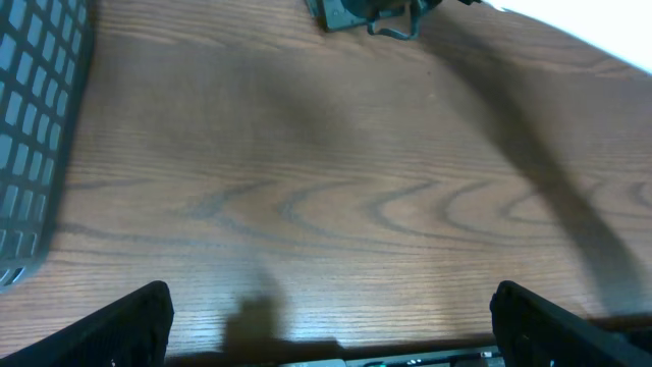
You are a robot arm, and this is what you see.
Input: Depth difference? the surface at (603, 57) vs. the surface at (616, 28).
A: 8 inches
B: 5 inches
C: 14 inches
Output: C
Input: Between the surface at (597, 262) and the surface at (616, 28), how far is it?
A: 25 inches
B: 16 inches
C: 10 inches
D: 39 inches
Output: B
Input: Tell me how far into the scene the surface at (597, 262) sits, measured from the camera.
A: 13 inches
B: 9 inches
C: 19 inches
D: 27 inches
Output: C
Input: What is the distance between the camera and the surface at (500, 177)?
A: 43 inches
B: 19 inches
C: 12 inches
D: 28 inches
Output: B
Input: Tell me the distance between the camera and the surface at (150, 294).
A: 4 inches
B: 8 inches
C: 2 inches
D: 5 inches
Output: A
